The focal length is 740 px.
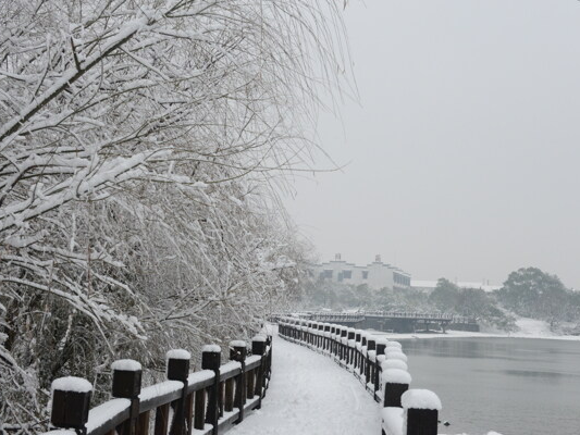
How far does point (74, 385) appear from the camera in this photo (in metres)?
3.34

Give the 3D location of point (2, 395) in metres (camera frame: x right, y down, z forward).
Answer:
(-1.90, 1.18, 4.88)

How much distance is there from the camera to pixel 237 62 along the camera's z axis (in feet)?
15.4

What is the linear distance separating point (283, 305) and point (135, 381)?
35.9ft

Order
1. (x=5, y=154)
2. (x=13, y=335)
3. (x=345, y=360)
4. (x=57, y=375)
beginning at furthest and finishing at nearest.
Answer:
(x=345, y=360), (x=57, y=375), (x=13, y=335), (x=5, y=154)

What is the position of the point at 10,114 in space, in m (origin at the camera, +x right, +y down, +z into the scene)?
(-1.51, -0.56, 3.98)

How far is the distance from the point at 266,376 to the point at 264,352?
137cm

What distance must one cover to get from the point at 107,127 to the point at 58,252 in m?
0.77

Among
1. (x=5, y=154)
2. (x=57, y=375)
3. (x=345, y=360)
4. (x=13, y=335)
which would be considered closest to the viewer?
(x=5, y=154)

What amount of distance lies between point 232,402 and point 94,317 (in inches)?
196

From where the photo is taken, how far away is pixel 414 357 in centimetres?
6496

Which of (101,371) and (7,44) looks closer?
(7,44)

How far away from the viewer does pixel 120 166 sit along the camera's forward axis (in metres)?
3.54

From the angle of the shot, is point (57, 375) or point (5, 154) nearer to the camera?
point (5, 154)

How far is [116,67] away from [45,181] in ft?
2.89

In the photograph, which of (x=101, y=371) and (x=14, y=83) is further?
(x=101, y=371)

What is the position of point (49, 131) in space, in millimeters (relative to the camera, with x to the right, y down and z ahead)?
(-1501, -540, 4603)

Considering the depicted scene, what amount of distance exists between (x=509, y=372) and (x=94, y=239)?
53414mm

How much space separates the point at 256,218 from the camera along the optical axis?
6.90 meters

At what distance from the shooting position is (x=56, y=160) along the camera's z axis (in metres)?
3.86

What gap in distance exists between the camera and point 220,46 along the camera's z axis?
406cm

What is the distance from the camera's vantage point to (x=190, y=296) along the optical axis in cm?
751

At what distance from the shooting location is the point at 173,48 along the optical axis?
189 inches
